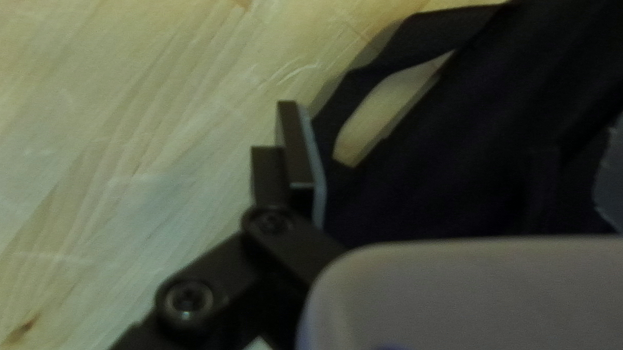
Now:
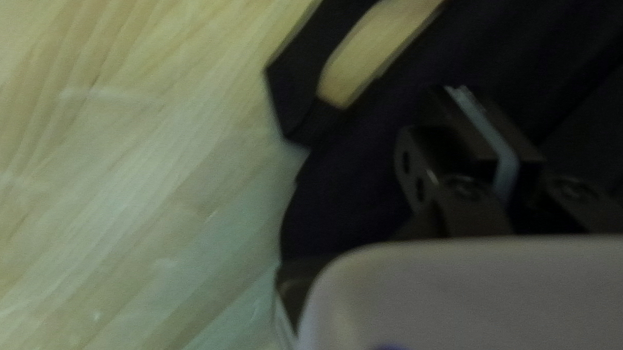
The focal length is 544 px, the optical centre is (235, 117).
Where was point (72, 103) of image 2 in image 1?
[118, 188]
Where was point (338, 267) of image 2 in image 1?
on the gripper
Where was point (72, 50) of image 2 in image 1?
[118, 146]
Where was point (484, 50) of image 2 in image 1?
[469, 114]
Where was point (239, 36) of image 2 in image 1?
[259, 119]
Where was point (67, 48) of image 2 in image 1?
[115, 145]
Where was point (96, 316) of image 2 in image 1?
out of view
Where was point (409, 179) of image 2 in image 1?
moved
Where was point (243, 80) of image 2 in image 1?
hidden
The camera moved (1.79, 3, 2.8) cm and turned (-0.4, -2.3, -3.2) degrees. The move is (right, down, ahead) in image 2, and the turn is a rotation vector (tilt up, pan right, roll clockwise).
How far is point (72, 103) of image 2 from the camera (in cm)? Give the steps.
Match in image 1: (118, 188)
Lens distortion: small
With the camera's turn undone = (118, 188) rotated by (0.4, 2.3, 3.2) degrees = (137, 178)
Disparity in y = 178 - 103 = 75 px
Pixels from centre = 178 - 117 = 61 px
Depth = (focal length * move down - pixels from centre * move ahead) / disparity = (544 * 3 - 61 * 2.8) / 75 = (1632 - 170.8) / 75 = 1461.2 / 75 = 19.5 cm
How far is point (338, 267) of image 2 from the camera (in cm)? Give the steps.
Match in image 1: it moves with the camera, so can't triangulate
Depth: about 8.9 cm
